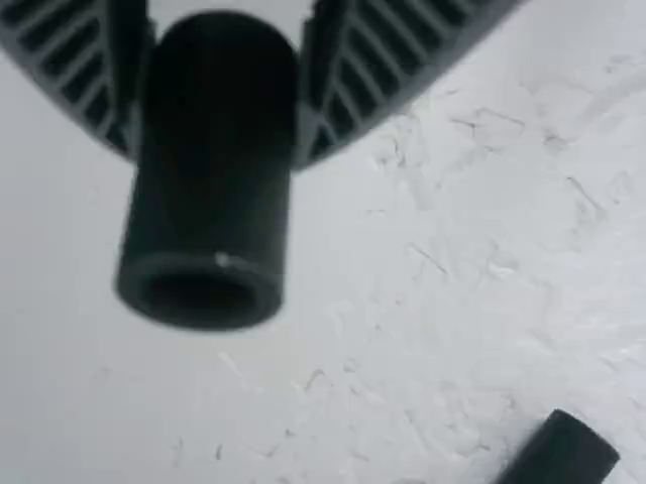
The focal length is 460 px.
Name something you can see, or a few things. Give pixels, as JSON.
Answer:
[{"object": "black sleeve", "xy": [203, 231]}]

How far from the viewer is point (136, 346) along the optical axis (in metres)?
0.245
